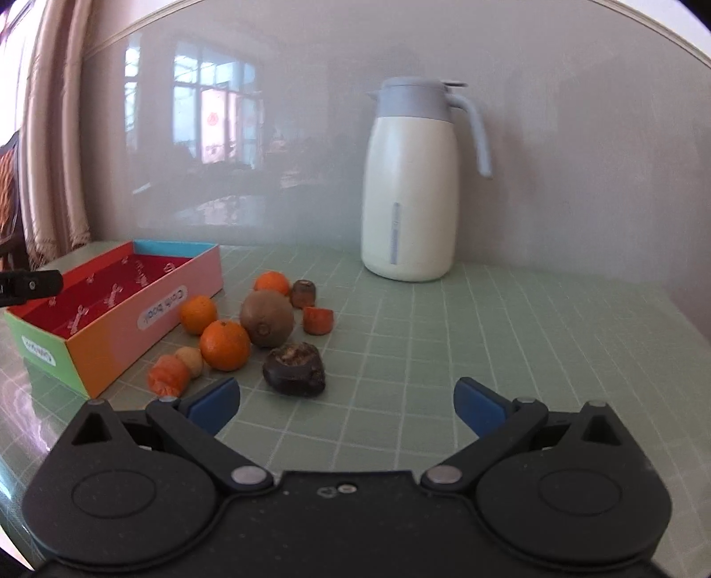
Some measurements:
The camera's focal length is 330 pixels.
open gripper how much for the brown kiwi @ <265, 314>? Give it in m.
Just about 0.046 meters.
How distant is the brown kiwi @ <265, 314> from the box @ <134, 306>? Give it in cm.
Around 11.9 centimeters.
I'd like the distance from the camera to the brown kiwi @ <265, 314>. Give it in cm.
I'd estimate 26.5 centimeters.
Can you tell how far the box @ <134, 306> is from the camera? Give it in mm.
244 millimeters or so.
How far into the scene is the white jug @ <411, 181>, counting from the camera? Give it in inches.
The white jug @ <411, 181> sits about 14.5 inches away.
